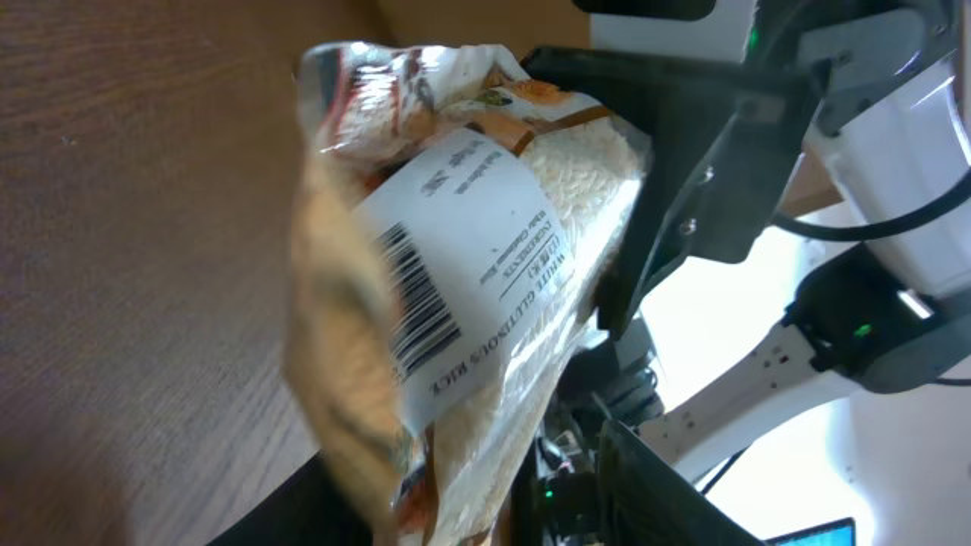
In the wrist view, how should the gripper be shifted to sit in line with the white label at (460, 211)?
A. 4 mm left / 42 mm down
B. 4 mm left / 42 mm up
=> B.
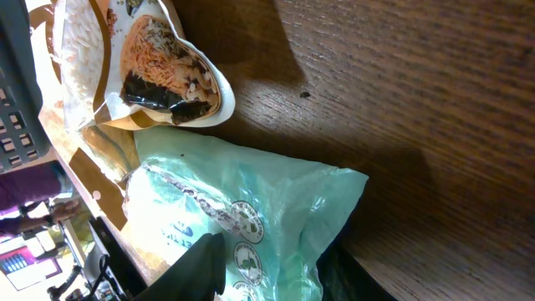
In the wrist view, how should the gripper be shifted to sit in line with the snack bag at (142, 82)?
A. 42 mm right / 54 mm up
B. 42 mm left / 54 mm down
C. 42 mm right / 54 mm down
D. 42 mm left / 54 mm up
=> D.
